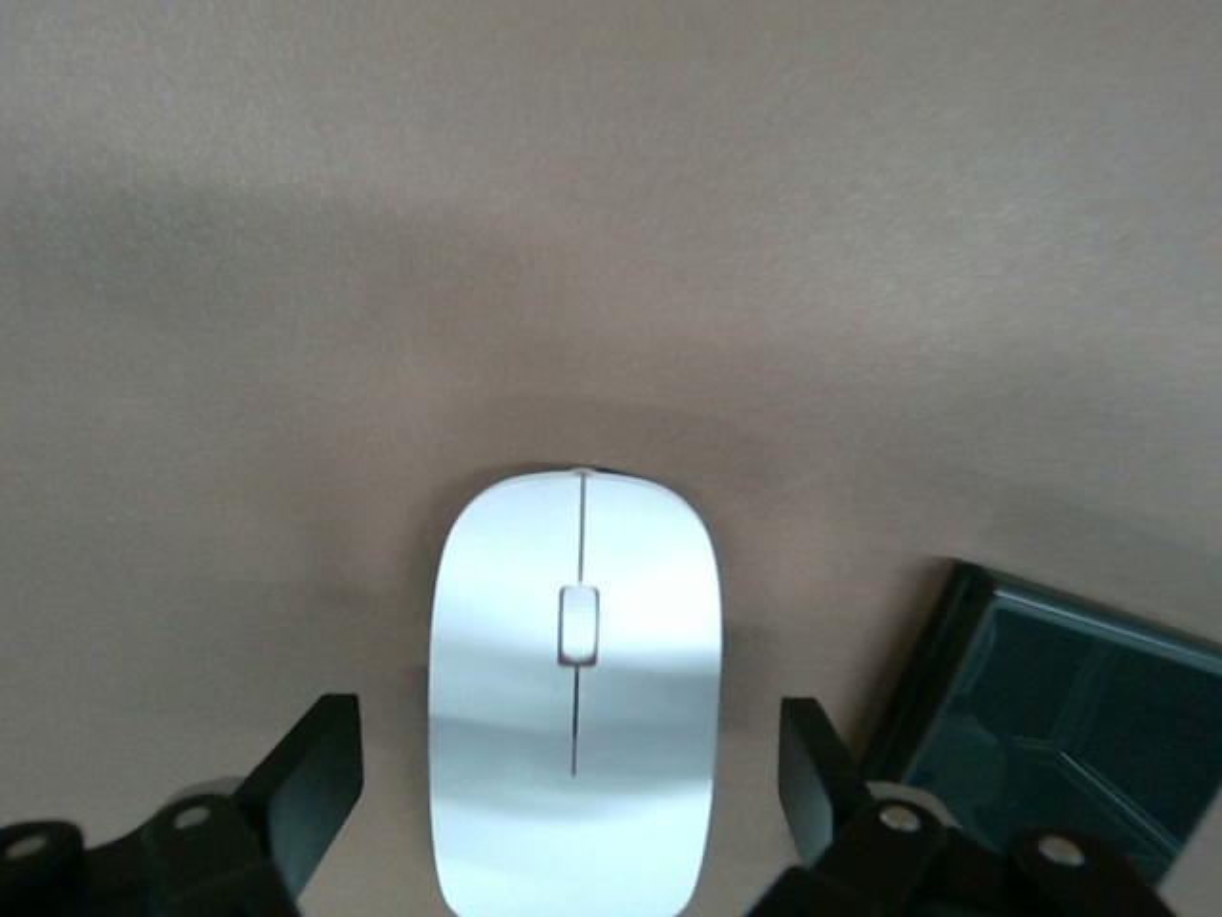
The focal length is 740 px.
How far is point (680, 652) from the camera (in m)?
0.135
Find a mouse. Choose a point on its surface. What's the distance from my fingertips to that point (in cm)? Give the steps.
Where the fingertips would meet: at (570, 746), depth ~ 16.4 cm
Mouse: at (575, 635), depth ~ 13.3 cm
Forward = object depth - fingertip depth = 13.3 - 16.4 = -3.1 cm
Right of the fingertips ~ 0.3 cm
Down from the fingertips ~ -3.2 cm
Total distance = sqrt(forward**2 + right**2 + down**2) = sqrt((-3.1)**2 + 0.3**2 + (-3.2)**2) = 4.5 cm
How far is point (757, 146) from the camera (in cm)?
13.6
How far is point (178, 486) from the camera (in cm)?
14.8
